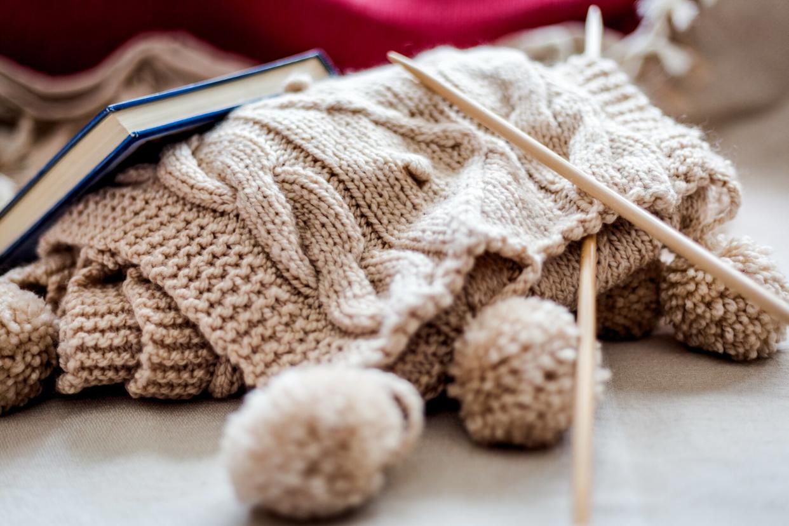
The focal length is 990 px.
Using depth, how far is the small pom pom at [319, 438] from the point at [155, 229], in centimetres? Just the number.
13.5
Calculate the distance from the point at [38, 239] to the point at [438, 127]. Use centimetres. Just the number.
18.1
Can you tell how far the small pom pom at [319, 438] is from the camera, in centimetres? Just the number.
30.3
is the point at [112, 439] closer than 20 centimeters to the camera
no
